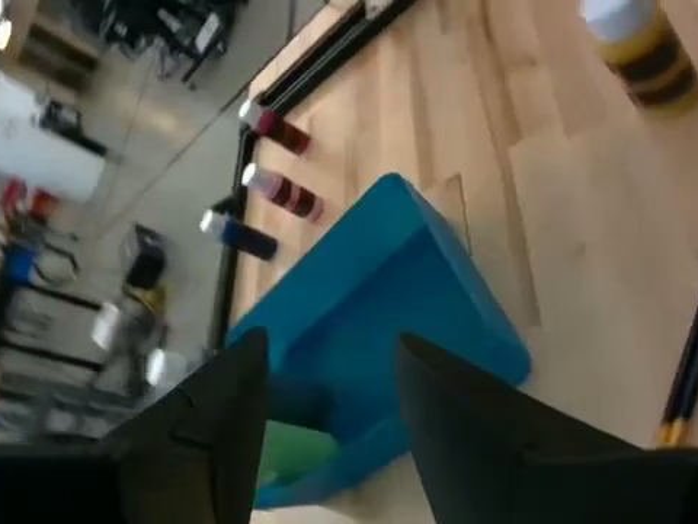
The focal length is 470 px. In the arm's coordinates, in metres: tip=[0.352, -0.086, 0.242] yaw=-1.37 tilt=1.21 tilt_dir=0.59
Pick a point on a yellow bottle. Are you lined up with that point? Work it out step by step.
Yellow bottle: at (643, 53)
Going straight down, the gripper lands at: (648, 512)
Offset right in the image ≈ 0.110 m
Offset up in the image ≈ 0.199 m
Image right, in the arm's axes = (cos(yaw), sin(yaw)) = (cos(-1.37), sin(-1.37)) = (0.199, -0.980)
Image up, in the arm's axes = (-sin(yaw), cos(yaw)) = (0.980, 0.199)
Move = offset right * image right + offset up * image up = 0.110 * (0.199, -0.980) + 0.199 * (0.980, 0.199) = (0.217, -0.068) m
New position = tip + move = (0.352, -0.086) + (0.217, -0.068) = (0.569, -0.154) m
Length of the move = sqrt(0.217^2 + (-0.068)^2) = 0.227 m
Lined up (within 0.02 m)? 0.227 >= 0.02, so no
